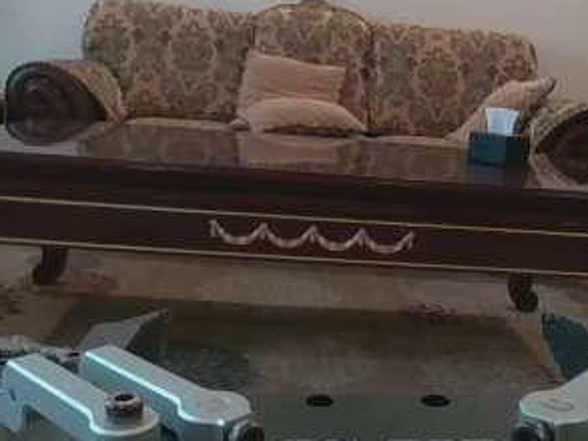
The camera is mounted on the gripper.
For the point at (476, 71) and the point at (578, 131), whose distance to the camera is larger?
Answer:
The point at (476, 71).
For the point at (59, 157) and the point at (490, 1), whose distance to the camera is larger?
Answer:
The point at (490, 1).
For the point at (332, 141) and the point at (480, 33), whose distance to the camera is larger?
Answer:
The point at (480, 33).
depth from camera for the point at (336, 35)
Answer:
11.5ft.
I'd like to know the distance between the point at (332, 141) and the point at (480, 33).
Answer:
4.8ft.
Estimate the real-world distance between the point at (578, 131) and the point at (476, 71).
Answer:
2.3ft.
